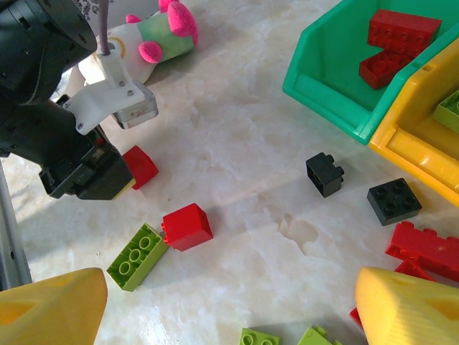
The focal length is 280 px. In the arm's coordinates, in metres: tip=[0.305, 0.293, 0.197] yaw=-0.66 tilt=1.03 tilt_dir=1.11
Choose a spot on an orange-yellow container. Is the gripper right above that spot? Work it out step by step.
Orange-yellow container: pixel (409, 138)
Spot straight below the gripper: (294, 322)
Gap right in the image: about 0.118 m
Gap up in the image: about 0.133 m
Image right, in the arm's axes = (cos(yaw), sin(yaw)) = (cos(-0.66), sin(-0.66)) = (0.790, -0.613)
Image up, in the arm's axes = (-sin(yaw), cos(yaw)) = (0.613, 0.790)
Move = gap right * image right + gap up * image up = 0.118 * (0.790, -0.613) + 0.133 * (0.613, 0.790) = (0.175, 0.033) m
Target = tip + move = (0.305, 0.293) + (0.175, 0.033) = (0.480, 0.326) m
Length of the move = sqrt(0.175^2 + 0.033^2) = 0.178 m
Lined up (within 0.02 m)? 0.178 >= 0.02, so no
